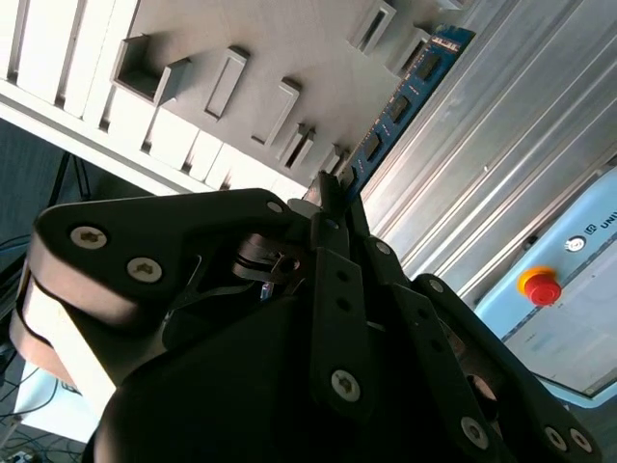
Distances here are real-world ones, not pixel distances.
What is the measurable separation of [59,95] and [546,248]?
1.491ft

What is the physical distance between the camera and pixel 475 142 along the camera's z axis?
13.11 inches

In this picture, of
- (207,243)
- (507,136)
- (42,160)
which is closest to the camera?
(207,243)

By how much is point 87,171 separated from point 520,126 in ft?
4.07

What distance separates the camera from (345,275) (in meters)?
0.10

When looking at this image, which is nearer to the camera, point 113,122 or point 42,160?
point 113,122

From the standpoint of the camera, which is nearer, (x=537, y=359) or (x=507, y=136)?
(x=507, y=136)

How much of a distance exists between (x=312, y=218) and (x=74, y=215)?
70 mm

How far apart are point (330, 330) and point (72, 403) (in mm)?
1804

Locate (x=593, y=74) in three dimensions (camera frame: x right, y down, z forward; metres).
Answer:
(0.228, -0.123, 0.301)

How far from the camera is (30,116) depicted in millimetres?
336

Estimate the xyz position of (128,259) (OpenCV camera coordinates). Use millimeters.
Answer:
(-36, 6, 76)

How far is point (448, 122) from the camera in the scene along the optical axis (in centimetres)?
32.5

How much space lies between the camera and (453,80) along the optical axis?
0.31 m

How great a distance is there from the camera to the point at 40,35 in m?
0.30

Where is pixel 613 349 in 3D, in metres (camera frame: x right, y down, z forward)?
(0.343, 0.136, 0.422)

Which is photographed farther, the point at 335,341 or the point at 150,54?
the point at 150,54

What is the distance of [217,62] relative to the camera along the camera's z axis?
301 millimetres

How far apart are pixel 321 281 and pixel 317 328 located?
0.054 feet

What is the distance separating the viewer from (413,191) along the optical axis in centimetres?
35.9

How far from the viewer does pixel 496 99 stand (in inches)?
12.36

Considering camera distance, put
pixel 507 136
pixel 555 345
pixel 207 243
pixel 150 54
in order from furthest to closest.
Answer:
pixel 555 345
pixel 507 136
pixel 150 54
pixel 207 243

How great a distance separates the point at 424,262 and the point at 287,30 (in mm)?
258
